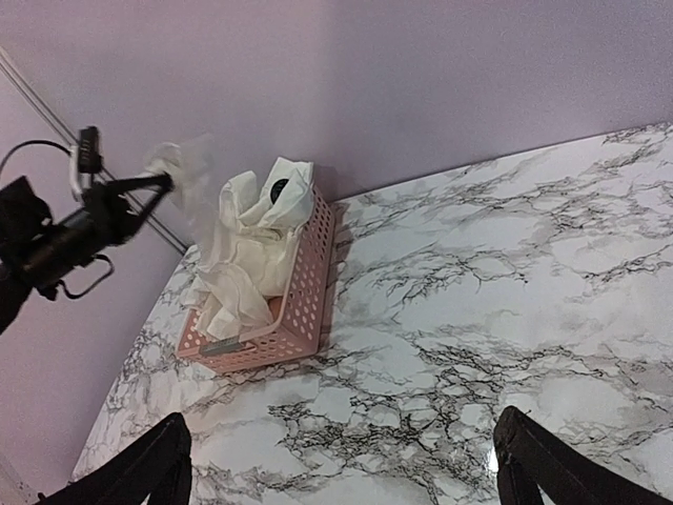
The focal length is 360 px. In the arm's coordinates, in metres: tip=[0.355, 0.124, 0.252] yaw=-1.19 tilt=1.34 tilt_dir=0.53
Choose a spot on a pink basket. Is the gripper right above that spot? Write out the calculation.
Pink basket: at (292, 337)
Where the gripper would land: (497, 498)
Error right in the picture ≈ -0.172 m
Error up in the picture ≈ 0.207 m
Picture right, in the arm's axes = (cos(yaw), sin(yaw)) = (cos(-1.19), sin(-1.19)) = (0.372, -0.928)
Picture up, in the arm's axes = (-sin(yaw), cos(yaw)) = (0.928, 0.372)
Move = error right × picture right + error up × picture up = -0.172 × (0.372, -0.928) + 0.207 × (0.928, 0.372) = (0.128, 0.237) m
Target = tip + move = (0.355, 0.124) + (0.128, 0.237) = (0.483, 0.361) m
Distance to move = √(0.128² + 0.237²) = 0.269 m
Lined up (within 0.02 m)? 0.269 ≥ 0.02, so no
